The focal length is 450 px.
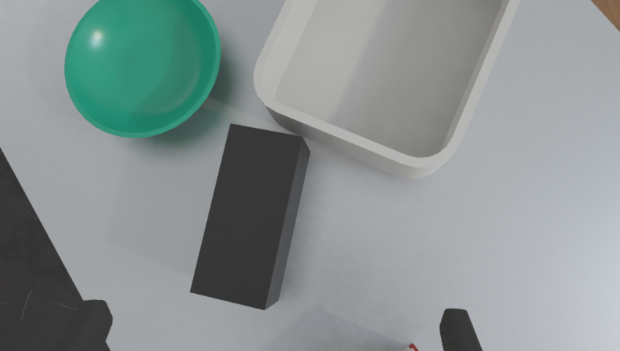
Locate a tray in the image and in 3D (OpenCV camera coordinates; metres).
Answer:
(382,75), at (0.045, -0.062, 0.279)

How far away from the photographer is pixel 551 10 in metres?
0.276

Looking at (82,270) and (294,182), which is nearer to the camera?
(294,182)

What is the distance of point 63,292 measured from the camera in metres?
0.283

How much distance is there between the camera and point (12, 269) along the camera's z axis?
28.9cm

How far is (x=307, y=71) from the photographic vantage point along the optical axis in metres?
0.284

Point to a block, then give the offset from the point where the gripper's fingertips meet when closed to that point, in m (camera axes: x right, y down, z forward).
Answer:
(251,217), offset (-0.021, -0.015, 0.117)

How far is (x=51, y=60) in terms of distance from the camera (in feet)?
1.013

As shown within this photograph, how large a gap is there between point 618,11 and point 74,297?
4.495 feet

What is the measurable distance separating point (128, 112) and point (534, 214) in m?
0.255

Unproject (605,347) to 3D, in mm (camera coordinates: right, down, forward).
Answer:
(161, 94, 245)

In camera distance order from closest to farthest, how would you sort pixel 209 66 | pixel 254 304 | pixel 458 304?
pixel 254 304 < pixel 458 304 < pixel 209 66

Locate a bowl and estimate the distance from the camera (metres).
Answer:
[142, 64], 0.296 metres

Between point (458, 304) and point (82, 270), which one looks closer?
point (458, 304)

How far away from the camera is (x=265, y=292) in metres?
0.230

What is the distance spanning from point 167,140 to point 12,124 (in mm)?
110

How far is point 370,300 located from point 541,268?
0.098m

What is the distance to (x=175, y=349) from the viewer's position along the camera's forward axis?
0.885ft

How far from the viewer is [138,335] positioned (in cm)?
27.4

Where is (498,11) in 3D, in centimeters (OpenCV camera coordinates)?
(11.6, -10.1, 27.6)
